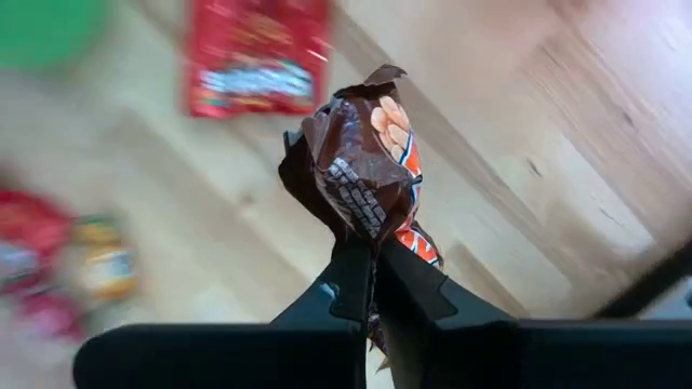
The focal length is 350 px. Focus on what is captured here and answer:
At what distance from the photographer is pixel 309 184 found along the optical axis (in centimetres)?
10.0

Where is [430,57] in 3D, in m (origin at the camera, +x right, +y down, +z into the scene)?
(0.050, -0.078, 0.205)

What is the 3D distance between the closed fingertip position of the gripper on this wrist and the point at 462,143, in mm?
127

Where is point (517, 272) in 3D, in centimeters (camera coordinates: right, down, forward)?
(10.8, 5.0, 22.0)

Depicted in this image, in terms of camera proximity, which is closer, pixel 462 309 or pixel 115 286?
pixel 462 309

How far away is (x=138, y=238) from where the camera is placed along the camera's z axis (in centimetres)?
22.7

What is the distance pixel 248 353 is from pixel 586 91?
9.37 inches

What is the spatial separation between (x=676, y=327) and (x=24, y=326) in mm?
333

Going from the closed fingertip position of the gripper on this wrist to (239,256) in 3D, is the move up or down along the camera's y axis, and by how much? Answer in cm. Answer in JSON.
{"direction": "down", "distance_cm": 2.3}

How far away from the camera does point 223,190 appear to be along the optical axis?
0.220m

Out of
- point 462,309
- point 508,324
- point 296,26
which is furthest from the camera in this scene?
point 296,26

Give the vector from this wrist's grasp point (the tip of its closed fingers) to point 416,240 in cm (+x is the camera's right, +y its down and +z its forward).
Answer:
(1.2, -0.4, 0.1)

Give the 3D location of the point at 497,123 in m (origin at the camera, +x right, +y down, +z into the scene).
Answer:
(0.091, -0.041, 0.208)

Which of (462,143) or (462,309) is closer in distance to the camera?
(462,309)

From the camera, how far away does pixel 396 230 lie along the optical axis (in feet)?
0.326

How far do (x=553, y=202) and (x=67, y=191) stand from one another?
1.002 feet

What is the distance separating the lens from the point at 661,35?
0.649ft

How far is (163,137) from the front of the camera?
0.217 meters

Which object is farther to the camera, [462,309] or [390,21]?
[390,21]

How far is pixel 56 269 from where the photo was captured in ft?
0.748

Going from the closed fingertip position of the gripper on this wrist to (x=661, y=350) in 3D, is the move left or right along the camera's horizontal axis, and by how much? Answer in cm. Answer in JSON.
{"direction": "right", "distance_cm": 2.3}

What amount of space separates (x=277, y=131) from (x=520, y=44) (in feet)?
0.494

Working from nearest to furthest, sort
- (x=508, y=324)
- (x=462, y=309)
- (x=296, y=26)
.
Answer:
(x=508, y=324), (x=462, y=309), (x=296, y=26)

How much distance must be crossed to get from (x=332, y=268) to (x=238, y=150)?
0.512ft

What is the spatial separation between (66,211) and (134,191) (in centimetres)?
4.7

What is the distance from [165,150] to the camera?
0.218 meters

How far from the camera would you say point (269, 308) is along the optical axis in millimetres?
230
